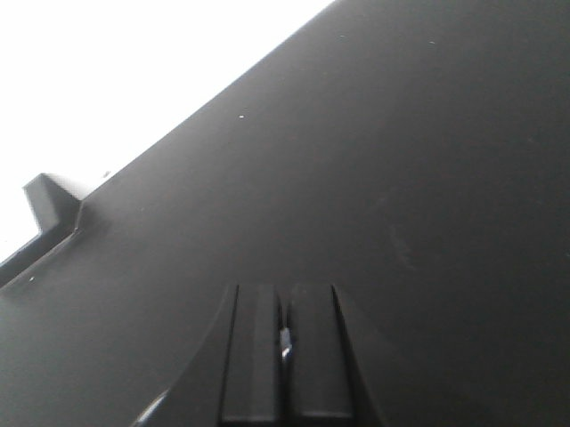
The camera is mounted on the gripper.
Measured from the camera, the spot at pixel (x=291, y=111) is 469 millimeters away.
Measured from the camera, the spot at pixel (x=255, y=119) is 510 millimeters away.
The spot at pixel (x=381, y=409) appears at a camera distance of 67 millimeters.
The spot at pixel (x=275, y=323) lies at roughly 96 millimeters from the camera.
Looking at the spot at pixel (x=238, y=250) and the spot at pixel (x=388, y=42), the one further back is the spot at pixel (x=388, y=42).
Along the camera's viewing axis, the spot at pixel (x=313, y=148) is 396 millimeters out.
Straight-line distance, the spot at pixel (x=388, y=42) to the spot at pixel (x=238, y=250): 258 millimeters.
